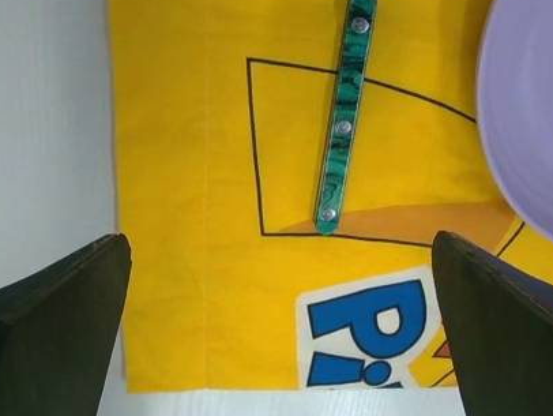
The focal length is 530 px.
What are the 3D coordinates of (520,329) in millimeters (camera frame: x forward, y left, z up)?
(95, -43, -21)

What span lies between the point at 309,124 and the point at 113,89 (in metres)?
0.09

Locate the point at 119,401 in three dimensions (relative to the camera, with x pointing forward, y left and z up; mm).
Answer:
(312, 91, -111)

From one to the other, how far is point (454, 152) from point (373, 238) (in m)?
0.06

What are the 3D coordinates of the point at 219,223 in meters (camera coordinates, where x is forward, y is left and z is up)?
(0.269, 0.028, -0.007)

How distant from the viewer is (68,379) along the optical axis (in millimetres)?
110

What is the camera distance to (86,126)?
0.801 feet

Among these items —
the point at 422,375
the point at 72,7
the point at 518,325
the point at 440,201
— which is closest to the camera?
the point at 518,325

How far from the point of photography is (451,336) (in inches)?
5.31

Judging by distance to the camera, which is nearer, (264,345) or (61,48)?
(61,48)

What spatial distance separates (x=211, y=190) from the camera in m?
0.26

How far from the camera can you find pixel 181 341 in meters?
0.30

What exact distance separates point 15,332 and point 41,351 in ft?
0.04

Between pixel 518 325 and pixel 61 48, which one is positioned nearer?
pixel 518 325

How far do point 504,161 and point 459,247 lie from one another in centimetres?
14.3

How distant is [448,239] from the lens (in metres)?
0.14

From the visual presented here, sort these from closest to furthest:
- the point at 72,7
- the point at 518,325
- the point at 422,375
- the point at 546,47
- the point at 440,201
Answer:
the point at 518,325 < the point at 72,7 < the point at 546,47 < the point at 440,201 < the point at 422,375

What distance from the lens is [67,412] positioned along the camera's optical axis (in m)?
0.11

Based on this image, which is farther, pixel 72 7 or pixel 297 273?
pixel 297 273

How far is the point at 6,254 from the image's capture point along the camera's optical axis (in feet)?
0.88

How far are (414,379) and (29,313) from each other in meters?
0.28

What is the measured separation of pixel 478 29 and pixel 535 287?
0.18 meters

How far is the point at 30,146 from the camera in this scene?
0.25m
